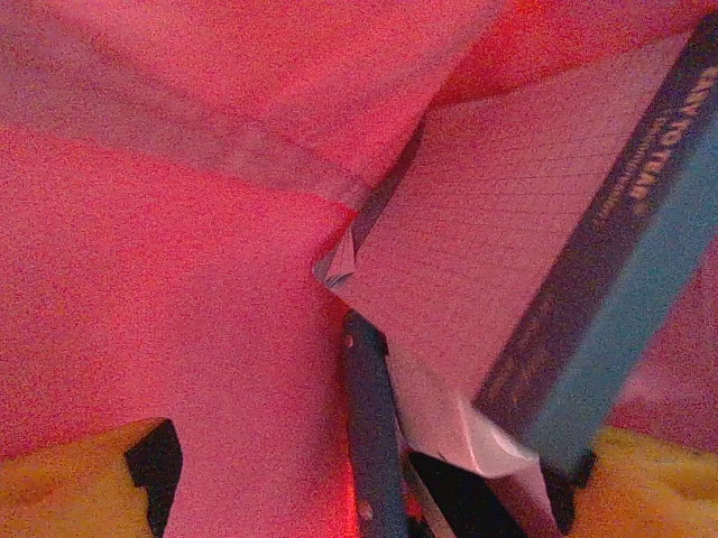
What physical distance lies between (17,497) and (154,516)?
0.078 ft

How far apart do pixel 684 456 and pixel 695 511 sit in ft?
0.055

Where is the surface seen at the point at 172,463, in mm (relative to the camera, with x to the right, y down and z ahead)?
(-39, 40, 91)

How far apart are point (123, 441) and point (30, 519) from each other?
0.073 feet

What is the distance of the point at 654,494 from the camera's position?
61 mm

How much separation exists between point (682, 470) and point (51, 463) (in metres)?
0.103

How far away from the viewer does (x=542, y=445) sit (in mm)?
74

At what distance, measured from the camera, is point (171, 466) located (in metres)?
0.091

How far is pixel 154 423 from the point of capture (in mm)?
86

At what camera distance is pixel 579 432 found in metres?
0.074

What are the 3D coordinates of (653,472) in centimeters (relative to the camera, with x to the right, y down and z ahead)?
(4.6, 3.1, 6.9)

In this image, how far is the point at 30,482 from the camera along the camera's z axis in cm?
7.1

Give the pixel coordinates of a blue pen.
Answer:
(376, 438)

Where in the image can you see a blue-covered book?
(583, 315)

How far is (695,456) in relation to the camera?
0.071 m

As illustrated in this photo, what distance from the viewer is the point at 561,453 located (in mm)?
75
